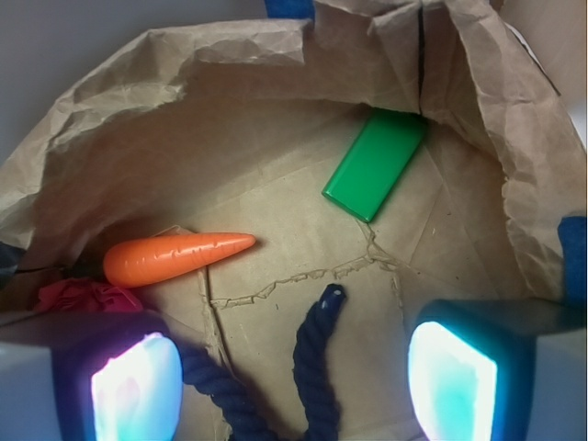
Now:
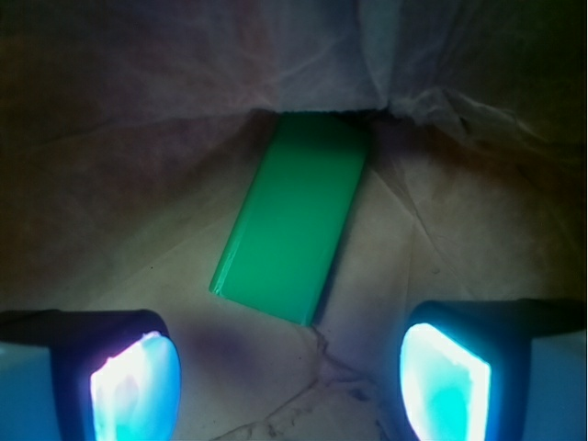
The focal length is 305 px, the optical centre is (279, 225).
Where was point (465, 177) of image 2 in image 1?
[478, 161]
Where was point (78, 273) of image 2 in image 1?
[243, 173]
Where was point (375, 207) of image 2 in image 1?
[421, 169]
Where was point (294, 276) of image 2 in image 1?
[367, 194]
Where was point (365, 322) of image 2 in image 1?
[399, 231]
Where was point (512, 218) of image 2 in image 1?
[500, 190]
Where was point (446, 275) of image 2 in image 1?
[454, 216]
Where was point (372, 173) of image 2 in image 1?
[424, 148]
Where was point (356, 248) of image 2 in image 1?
[404, 190]
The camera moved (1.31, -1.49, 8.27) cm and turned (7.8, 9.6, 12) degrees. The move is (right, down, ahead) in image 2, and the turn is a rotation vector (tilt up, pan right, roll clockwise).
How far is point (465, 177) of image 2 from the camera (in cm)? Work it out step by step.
Same point in image 1: (478, 161)
Lens distortion: too large to triangulate
Estimated depth ≈ 9.1 cm
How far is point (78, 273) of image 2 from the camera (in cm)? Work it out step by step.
Same point in image 1: (243, 173)
Lens distortion: too large to triangulate
Estimated depth ≈ 10.3 cm
